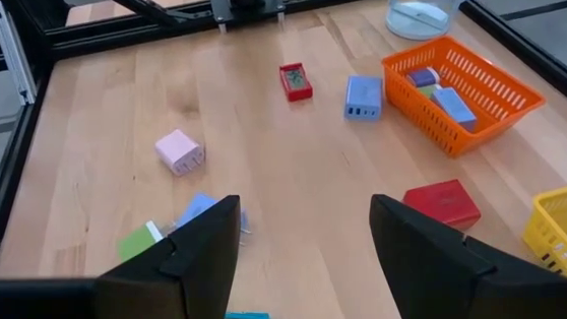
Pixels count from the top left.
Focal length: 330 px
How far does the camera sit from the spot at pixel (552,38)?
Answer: roughly 189.9 cm
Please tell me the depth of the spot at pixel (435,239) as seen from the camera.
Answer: roughly 7.3 cm
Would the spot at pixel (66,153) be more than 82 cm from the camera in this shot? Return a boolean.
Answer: false
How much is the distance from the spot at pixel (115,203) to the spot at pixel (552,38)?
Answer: roughly 243.3 cm
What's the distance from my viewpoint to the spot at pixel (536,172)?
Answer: roughly 37.3 cm
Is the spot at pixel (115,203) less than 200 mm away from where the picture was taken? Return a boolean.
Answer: false
